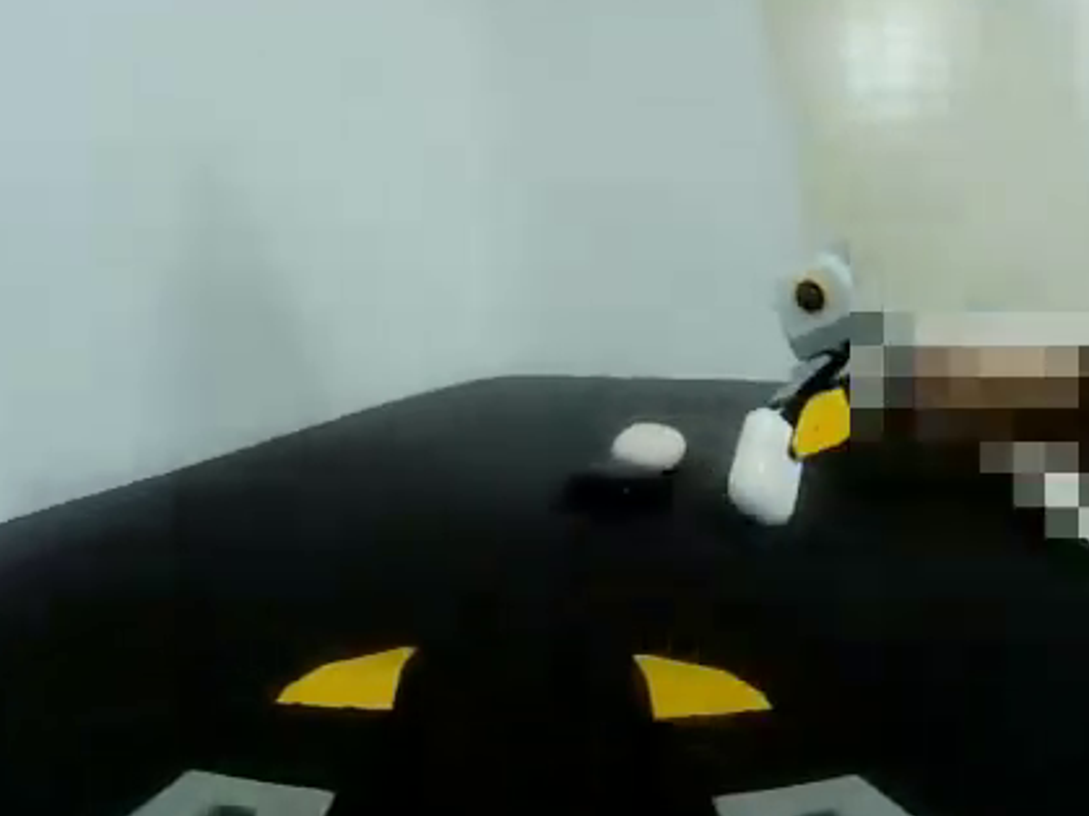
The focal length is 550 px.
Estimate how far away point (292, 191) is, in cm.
54.3
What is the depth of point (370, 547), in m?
0.267
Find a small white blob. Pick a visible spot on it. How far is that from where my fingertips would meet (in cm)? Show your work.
Where the fingertips would meet: pixel (515, 618), depth ≈ 12.4 cm
Small white blob: pixel (653, 448), depth ≈ 37.1 cm
Forward = object depth − fingertip depth = 37.1 − 12.4 = 24.7 cm
Right of the fingertips ≈ 9.0 cm
Down from the fingertips ≈ -2.2 cm
Distance = √(forward² + right² + down²) = √(24.7² + 9.0² + (-2.2)²) = 26.4 cm
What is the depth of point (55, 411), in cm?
32.3
